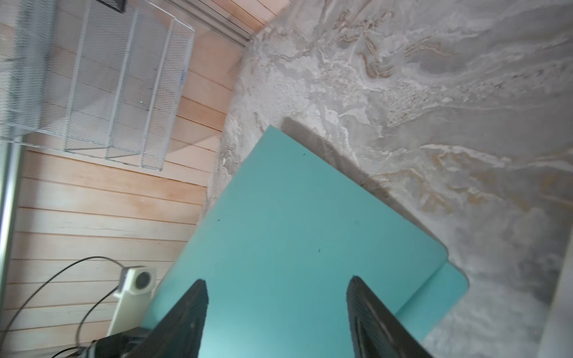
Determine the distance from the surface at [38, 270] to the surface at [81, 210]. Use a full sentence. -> The vector from the surface at [38, 270] to the surface at [81, 210] has a length of 19.0 cm.
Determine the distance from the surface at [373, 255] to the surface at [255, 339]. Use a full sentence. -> The vector from the surface at [373, 255] to the surface at [255, 339] has a length of 13.6 cm.
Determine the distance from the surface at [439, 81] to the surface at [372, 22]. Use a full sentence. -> The vector from the surface at [439, 81] to the surface at [372, 22] has a length of 9.8 cm.
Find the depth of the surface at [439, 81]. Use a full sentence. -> The surface at [439, 81] has a depth from the camera of 13.3 cm.
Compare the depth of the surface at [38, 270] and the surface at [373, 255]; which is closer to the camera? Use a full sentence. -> Of the surface at [38, 270] and the surface at [373, 255], the one in front from the camera's view is the surface at [373, 255].
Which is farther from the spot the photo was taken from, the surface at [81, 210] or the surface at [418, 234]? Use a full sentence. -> In terms of distance to the camera, between the surface at [81, 210] and the surface at [418, 234] the larger belongs to the surface at [81, 210].
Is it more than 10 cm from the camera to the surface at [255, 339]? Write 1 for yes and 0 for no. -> 1
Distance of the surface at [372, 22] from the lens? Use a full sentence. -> The surface at [372, 22] is at a depth of 19.0 cm.
